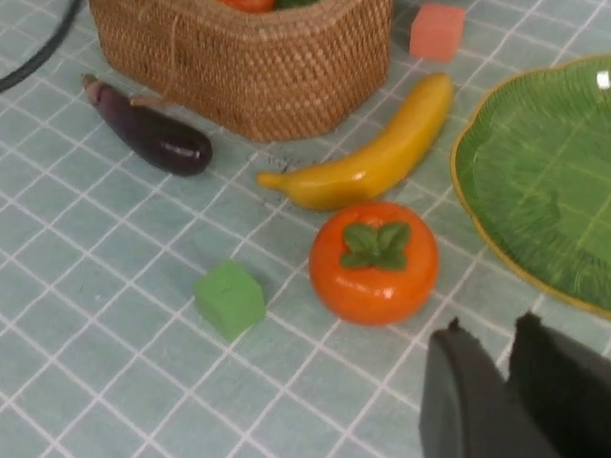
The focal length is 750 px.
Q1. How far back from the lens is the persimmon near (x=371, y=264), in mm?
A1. About 473 millimetres.

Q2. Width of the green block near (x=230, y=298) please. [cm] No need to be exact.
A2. About 5 centimetres.

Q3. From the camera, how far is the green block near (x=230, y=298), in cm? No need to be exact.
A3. About 50 centimetres.

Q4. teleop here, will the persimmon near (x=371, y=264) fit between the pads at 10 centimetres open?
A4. Yep.

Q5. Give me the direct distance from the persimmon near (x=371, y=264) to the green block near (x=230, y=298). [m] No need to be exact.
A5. About 0.10 metres.

